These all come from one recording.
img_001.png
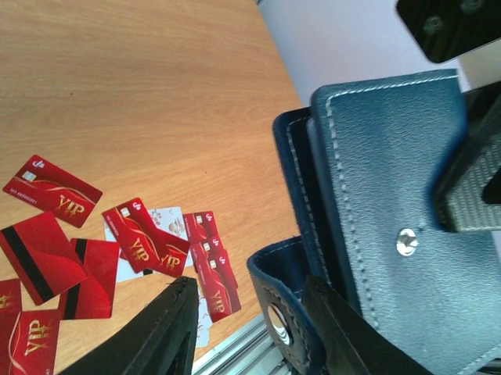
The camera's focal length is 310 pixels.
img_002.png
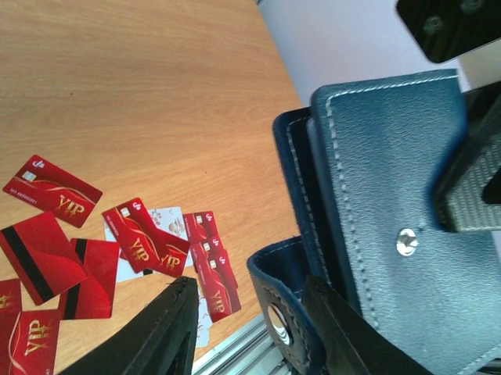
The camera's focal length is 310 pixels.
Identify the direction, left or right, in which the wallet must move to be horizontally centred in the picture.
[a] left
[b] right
a
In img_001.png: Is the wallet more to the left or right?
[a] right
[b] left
a
